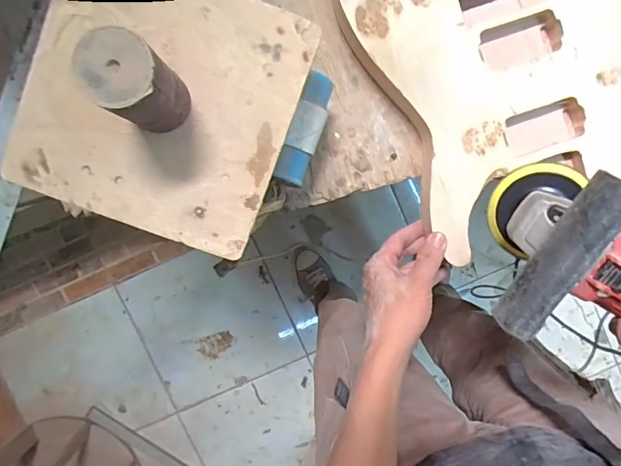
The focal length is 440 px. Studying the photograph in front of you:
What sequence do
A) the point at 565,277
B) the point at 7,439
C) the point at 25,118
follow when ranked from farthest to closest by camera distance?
the point at 7,439 > the point at 25,118 > the point at 565,277

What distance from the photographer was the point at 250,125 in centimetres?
34.8

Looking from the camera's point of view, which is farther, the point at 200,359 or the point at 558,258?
the point at 200,359

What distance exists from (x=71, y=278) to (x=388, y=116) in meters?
1.087

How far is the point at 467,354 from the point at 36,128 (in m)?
0.706

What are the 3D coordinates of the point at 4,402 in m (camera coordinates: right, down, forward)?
(-0.854, 0.475, 1.229)

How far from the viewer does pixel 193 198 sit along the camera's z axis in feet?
1.150

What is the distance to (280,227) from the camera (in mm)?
1210

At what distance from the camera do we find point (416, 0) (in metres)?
0.419

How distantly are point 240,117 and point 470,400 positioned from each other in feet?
1.663

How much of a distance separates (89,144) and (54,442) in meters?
1.171

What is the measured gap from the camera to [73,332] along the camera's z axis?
1211 millimetres

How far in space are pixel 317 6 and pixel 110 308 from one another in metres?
1.045

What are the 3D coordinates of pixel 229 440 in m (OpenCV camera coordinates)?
(-0.232, 0.591, 1.250)

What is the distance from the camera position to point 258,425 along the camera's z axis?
1.260m

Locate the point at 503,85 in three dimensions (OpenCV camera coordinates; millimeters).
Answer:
(190, -145, 432)

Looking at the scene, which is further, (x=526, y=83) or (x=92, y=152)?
(x=526, y=83)

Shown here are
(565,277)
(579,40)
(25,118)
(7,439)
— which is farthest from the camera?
(7,439)

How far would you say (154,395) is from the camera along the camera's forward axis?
124.5cm

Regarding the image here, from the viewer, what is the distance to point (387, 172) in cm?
48.2

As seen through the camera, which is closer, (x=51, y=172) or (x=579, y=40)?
(x=51, y=172)

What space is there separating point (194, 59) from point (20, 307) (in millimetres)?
1188

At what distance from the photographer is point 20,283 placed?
1.213m
